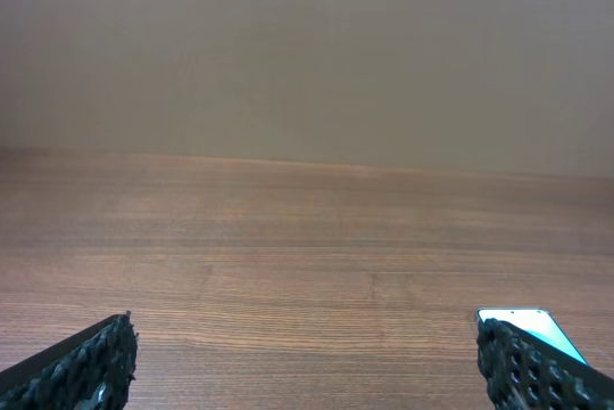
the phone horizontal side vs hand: right
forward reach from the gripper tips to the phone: 185 millimetres
